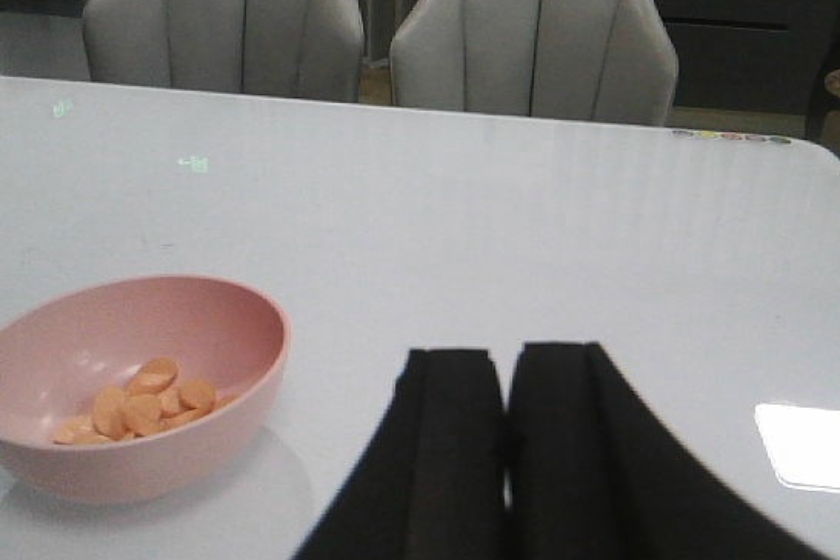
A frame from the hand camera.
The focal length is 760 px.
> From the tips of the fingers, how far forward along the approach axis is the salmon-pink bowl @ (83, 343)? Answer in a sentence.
Moving straight along its axis, the tool tip reaches the level of the salmon-pink bowl @ (83, 343) after 0.23 meters.
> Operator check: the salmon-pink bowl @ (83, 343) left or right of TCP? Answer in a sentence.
In the photo, the salmon-pink bowl @ (83, 343) is found to the left of the gripper.
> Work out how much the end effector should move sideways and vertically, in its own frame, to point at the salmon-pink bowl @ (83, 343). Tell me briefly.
Move the gripper 0.20 meters left and 0.13 meters down.
